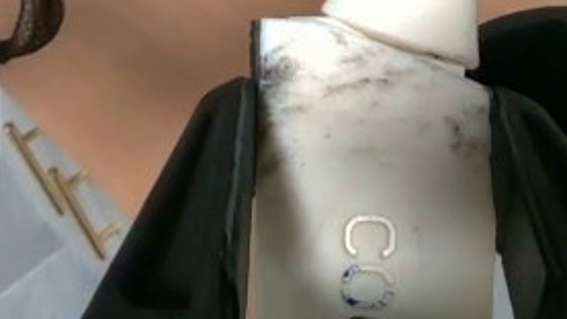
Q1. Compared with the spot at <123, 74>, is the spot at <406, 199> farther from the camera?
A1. No

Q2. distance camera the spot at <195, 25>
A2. ~24.5 inches

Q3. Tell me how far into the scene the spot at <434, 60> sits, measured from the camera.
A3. ~4.5 inches

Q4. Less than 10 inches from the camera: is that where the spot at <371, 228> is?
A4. Yes

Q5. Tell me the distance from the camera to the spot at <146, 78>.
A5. ~23.0 inches

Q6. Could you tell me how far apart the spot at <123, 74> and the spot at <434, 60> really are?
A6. ~20.0 inches

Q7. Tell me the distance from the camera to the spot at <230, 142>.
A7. ~4.2 inches

